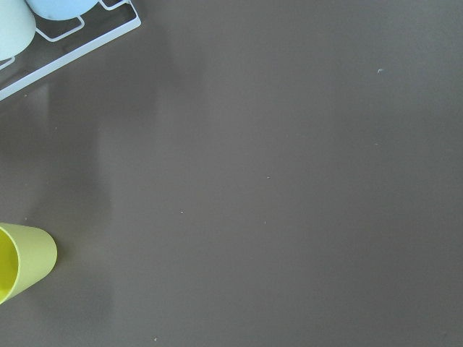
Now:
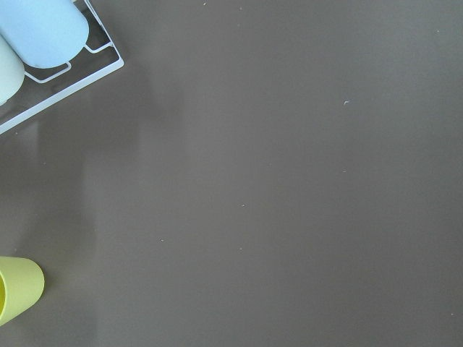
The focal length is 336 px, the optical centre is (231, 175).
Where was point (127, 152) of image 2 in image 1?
[144, 119]
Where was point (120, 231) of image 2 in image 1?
[137, 202]
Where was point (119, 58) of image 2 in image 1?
[136, 17]
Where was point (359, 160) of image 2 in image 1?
[392, 133]
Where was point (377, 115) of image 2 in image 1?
[413, 85]
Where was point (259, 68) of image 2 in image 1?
[287, 30]
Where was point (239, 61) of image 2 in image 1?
[265, 22]
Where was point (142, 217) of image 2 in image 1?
[160, 187]
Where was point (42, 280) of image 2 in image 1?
[54, 251]
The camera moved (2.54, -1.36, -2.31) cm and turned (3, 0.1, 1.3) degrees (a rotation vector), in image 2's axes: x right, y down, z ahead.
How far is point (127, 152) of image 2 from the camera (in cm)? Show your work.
Same point in image 1: (144, 119)
Lens distortion: small
Without the rotation = (144, 119) rotated by (-3, -0.1, -1.3) degrees = (143, 139)
Disparity in x = 143 − 127 = 16 px
Pixels from centre = 143 − 231 = -88 px
Depth = (focal length × move right − pixels from centre × move ahead) ÷ disparity = (336 × 2.54 − (-88) × (-2.31)) ÷ 16 = (853.44 − 203.28) ÷ 16 = 650.16 ÷ 16 = 40.6 cm
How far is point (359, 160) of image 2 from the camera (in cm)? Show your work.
Same point in image 1: (392, 133)
Lens distortion: small
Without the rotation = (392, 133) rotated by (-3, -0.1, -1.3) degrees = (390, 147)
Disparity in x = 390 − 359 = 31 px
Pixels from centre = 390 − 231 = 159 px
Depth = (focal length × move right − pixels from centre × move ahead) ÷ disparity = (336 × 2.54 − 159 × (-2.31)) ÷ 31 = (853.44 − (-367.29)) ÷ 31 = 1220.73 ÷ 31 = 39.4 cm
